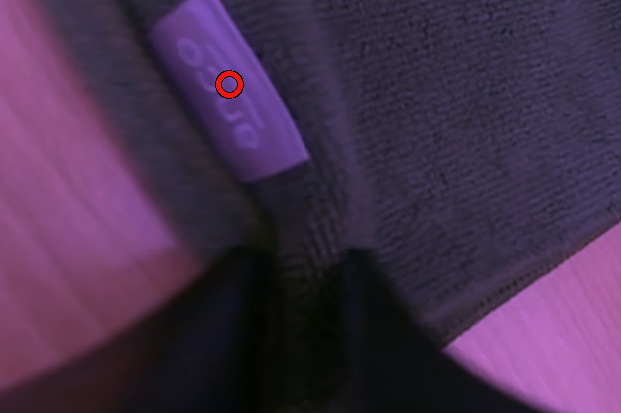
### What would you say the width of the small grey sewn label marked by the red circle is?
1.5 centimeters or so.

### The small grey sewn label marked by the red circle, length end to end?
Somewhere around 3.6 centimeters.

